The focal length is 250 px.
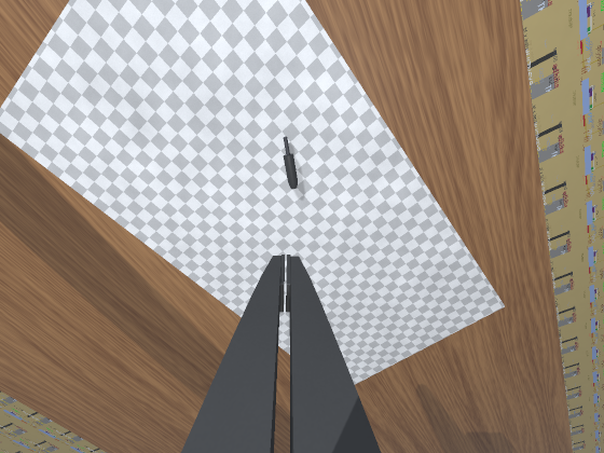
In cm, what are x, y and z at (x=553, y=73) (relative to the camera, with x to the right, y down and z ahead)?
(100.3, -61.4, 102.9)

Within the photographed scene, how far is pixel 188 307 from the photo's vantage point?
33.9 centimetres

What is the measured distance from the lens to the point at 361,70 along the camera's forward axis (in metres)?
0.226

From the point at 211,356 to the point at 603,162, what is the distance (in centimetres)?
181.1

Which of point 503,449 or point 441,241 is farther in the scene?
point 503,449

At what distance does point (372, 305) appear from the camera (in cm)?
35.6

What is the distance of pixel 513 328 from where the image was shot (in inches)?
15.52

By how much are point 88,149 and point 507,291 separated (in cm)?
53.4

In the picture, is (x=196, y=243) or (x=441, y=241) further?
(x=441, y=241)

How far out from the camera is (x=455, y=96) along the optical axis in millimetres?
242

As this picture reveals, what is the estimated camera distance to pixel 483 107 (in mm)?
248

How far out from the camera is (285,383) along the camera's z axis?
0.424 m

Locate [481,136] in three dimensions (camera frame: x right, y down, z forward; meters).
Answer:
(0.182, -0.092, 0.261)

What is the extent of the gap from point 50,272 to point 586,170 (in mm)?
1915

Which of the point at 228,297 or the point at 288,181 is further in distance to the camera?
the point at 228,297

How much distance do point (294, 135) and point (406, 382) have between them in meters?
0.440

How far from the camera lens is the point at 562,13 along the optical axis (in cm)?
93.8

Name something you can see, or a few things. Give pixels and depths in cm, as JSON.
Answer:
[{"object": "plug", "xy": [290, 166], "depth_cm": 25.0}]
